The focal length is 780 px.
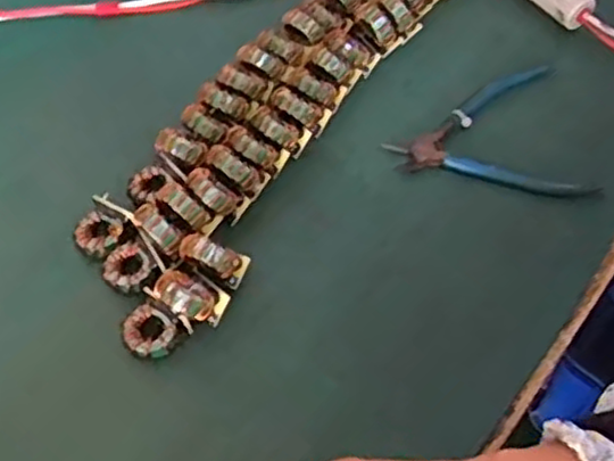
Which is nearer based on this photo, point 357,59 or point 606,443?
point 606,443

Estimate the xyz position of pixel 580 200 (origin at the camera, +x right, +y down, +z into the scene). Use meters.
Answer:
(0.190, -0.021, 0.545)

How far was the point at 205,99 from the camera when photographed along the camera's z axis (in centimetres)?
56.0

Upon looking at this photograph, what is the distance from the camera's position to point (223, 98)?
560mm

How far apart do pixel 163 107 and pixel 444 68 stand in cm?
22.2

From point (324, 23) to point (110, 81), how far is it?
0.559 ft

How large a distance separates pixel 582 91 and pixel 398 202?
170mm

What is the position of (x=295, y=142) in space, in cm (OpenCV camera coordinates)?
(-0.9, -6.3, 55.9)

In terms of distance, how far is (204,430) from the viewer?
447 millimetres

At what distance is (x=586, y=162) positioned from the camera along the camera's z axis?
556mm

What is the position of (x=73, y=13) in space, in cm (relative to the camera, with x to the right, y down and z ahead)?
(-19.3, -17.9, 64.4)

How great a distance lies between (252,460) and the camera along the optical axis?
435mm

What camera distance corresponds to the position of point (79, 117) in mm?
577

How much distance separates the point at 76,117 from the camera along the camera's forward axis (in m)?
0.578

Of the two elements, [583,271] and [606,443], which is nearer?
[606,443]

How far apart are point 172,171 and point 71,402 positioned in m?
0.169

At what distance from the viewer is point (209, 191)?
0.509 m

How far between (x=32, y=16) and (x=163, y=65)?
4.67 inches

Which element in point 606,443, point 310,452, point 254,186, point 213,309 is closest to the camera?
point 606,443

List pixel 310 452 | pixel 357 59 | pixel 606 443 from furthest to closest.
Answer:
pixel 357 59
pixel 310 452
pixel 606 443

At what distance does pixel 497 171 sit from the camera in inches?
21.54

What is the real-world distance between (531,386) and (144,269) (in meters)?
0.248

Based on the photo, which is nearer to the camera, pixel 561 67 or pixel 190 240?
pixel 190 240
